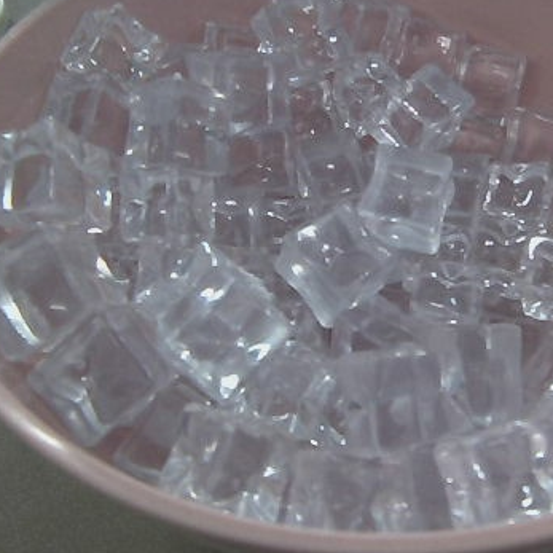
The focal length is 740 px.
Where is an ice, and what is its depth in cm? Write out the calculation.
Pixel: (102, 372)
Endpoints: (55, 412), (151, 331)
Size in pixels = sqrt((151 - 55)**2 + (412 - 331)**2) = 126 px
Real size ~ 2.5 cm
Distance from the camera = focal length * real size / size in pixels = 740 * 2.5 / 126 = 14.7 cm
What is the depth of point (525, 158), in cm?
22.9
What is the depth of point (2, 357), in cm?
13.5
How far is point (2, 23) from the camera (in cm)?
34.9
